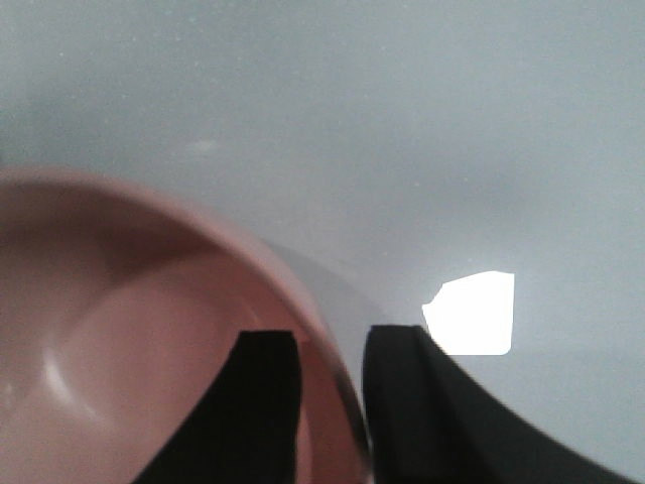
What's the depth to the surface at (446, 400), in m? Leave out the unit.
0.080

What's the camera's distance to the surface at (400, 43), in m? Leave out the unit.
0.151

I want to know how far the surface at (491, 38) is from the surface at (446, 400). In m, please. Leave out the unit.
0.113

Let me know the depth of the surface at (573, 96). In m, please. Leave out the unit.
0.150

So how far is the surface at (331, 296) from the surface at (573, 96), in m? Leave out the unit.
0.097

